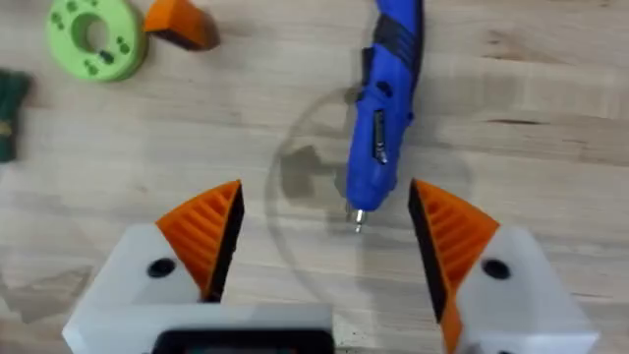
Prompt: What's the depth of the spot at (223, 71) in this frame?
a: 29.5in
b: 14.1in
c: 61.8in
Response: b

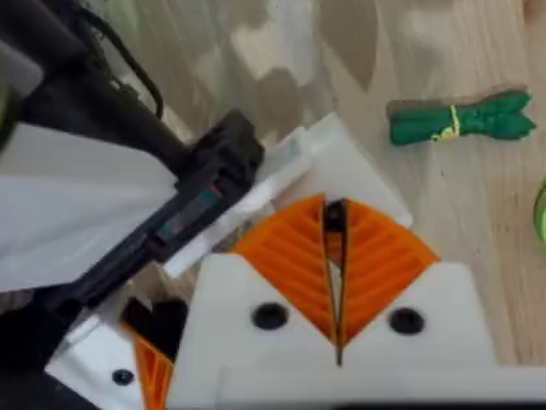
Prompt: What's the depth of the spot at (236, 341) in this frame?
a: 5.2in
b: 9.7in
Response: a

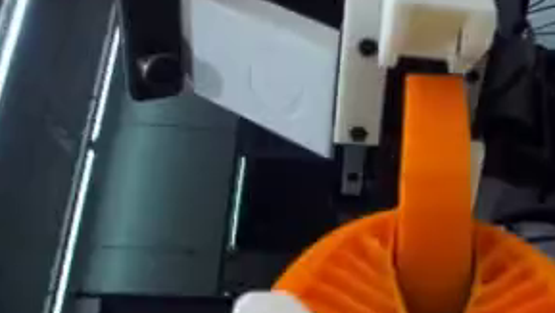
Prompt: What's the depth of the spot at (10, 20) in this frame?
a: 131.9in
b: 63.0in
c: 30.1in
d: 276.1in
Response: a

